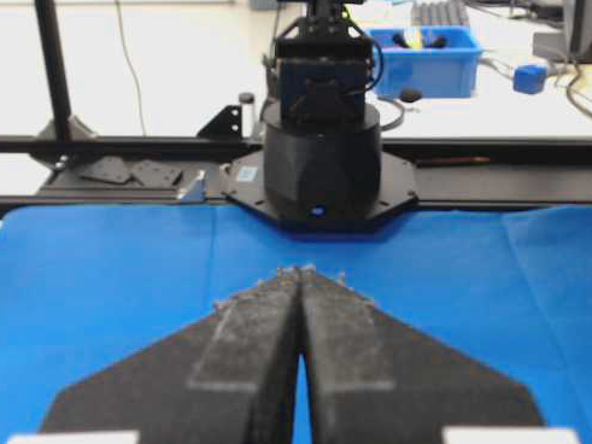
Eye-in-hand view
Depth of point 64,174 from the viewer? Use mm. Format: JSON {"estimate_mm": 915}
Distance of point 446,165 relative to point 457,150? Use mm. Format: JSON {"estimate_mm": 31}
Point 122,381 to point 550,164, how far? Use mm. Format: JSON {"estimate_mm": 895}
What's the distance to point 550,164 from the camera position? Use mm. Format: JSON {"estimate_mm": 922}
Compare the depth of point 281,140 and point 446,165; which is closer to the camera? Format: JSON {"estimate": "point 281,140"}
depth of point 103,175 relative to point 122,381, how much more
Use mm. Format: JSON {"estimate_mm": 816}
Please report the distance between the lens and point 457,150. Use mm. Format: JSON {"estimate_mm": 939}
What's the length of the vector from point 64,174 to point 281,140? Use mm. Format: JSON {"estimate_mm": 290}
